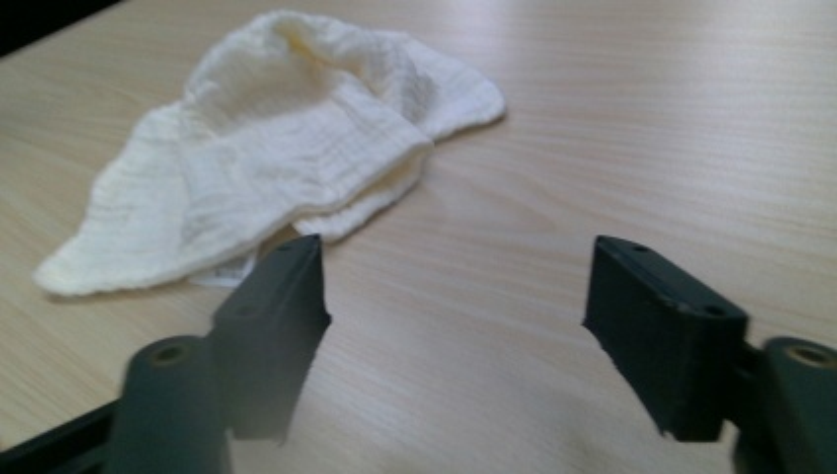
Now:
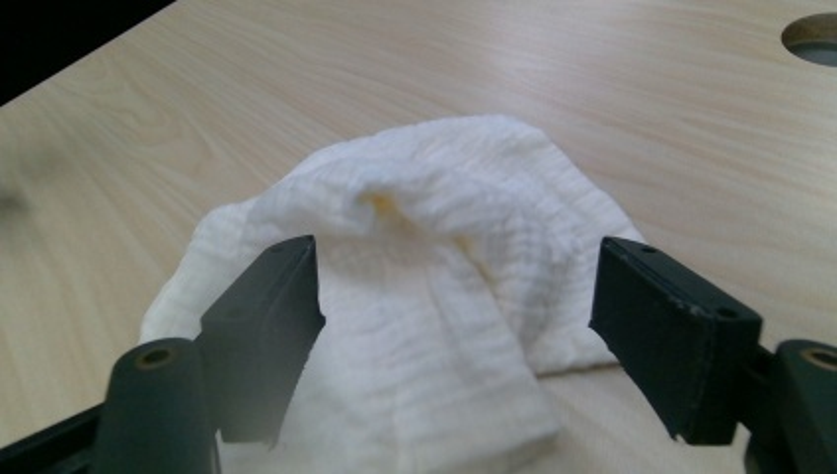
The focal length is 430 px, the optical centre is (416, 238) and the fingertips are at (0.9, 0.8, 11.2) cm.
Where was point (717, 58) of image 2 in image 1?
out of view
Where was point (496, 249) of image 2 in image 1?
[377, 64]
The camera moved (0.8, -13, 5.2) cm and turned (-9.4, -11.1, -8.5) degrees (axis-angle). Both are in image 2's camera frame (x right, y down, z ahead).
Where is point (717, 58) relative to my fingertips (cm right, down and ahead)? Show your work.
In image 1: out of view, so can't triangulate
Estimated depth: about 23.5 cm
Right of the camera: about 16.6 cm
Down from the camera: about -10.0 cm
Offset = (right, down, depth) - fingertips = (16.6, -10.0, 23.5) - (0.9, 0.8, 11.2) = (15.7, -10.8, 12.3) cm
Between the fingers? no
